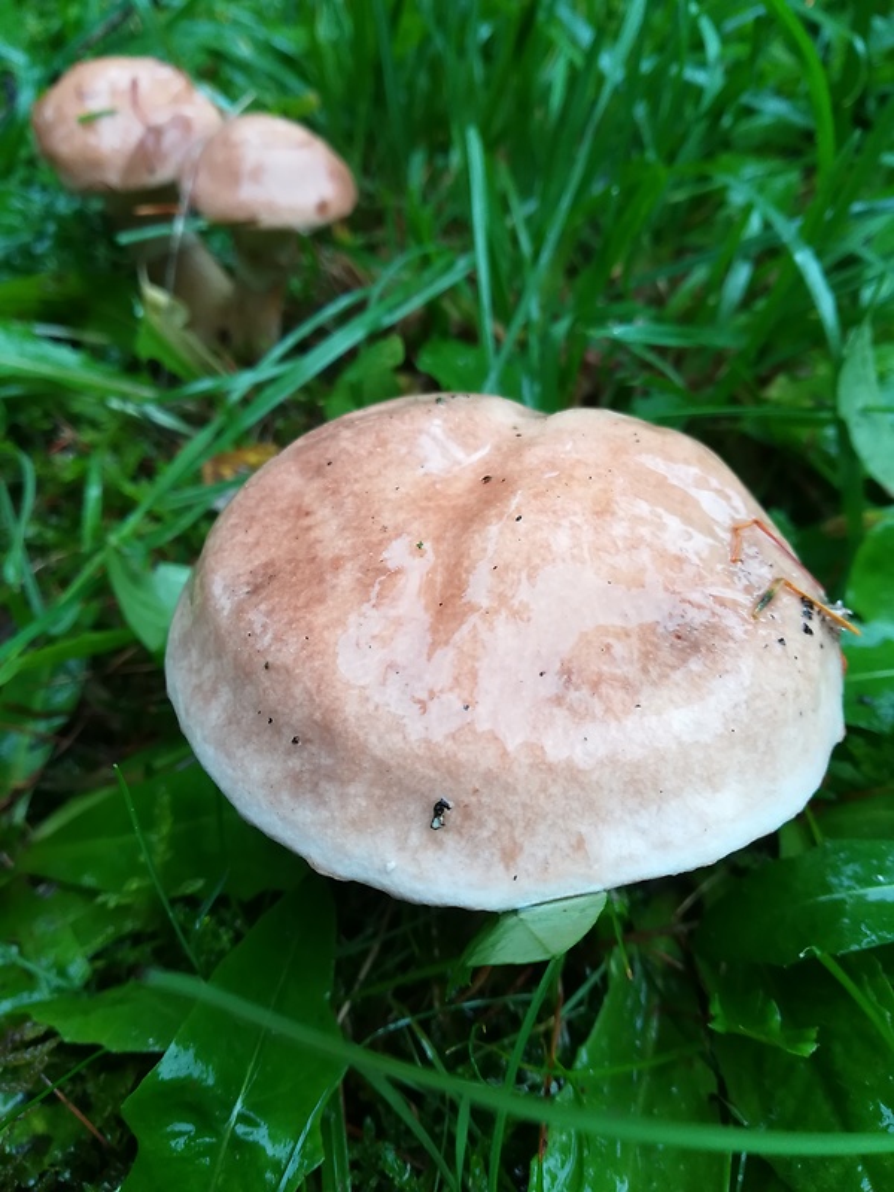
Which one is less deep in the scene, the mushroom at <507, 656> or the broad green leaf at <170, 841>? the mushroom
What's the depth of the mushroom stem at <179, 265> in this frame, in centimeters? 29.9 centimeters
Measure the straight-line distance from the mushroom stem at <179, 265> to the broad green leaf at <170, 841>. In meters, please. 0.180 meters
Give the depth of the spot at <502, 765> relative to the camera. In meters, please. 0.139 meters
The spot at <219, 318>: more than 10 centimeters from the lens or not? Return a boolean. true
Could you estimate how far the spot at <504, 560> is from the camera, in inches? 5.9 inches
